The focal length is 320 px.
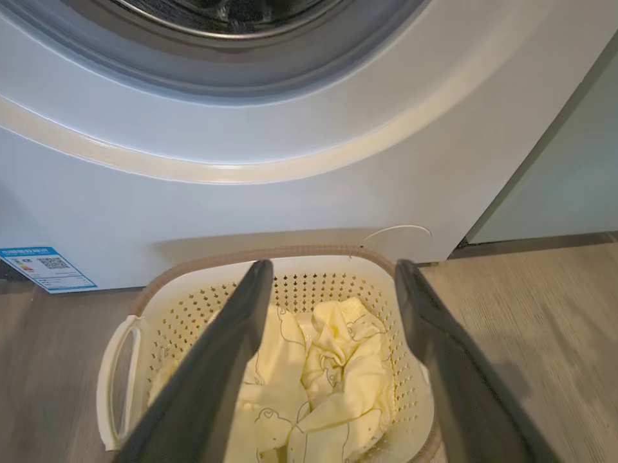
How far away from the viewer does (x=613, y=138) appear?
0.299 metres

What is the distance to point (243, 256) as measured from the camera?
14.26 inches

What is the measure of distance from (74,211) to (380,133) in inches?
11.93

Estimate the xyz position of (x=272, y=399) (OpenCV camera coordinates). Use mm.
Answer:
(-37, 176, 335)

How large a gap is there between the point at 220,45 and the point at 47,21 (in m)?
0.106

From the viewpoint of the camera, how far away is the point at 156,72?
0.233 m

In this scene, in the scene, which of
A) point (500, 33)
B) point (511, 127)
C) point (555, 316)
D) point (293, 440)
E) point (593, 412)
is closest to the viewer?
point (500, 33)

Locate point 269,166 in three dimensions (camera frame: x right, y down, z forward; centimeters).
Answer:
(-3.8, -6.2, 30.8)

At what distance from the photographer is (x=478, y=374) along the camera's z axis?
0.205ft

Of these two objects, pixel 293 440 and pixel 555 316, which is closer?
pixel 293 440

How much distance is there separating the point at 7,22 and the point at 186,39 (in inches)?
4.19

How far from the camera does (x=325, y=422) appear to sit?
12.63 inches

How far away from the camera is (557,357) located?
1.452 ft

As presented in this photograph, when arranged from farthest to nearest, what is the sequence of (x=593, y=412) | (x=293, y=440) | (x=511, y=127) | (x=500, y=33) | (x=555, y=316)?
(x=555, y=316)
(x=593, y=412)
(x=293, y=440)
(x=511, y=127)
(x=500, y=33)

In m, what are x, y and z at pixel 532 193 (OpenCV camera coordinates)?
(0.277, -0.047, 0.366)

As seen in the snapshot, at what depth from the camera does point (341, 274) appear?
38.6 centimetres

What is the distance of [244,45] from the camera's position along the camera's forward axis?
237 mm

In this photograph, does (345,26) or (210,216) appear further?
(210,216)

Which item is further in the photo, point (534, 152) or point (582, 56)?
point (534, 152)

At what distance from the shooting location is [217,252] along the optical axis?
1.331 ft

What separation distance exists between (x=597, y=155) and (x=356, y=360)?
357 millimetres

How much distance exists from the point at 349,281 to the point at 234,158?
0.198m

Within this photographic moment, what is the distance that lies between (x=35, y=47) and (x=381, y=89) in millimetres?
244
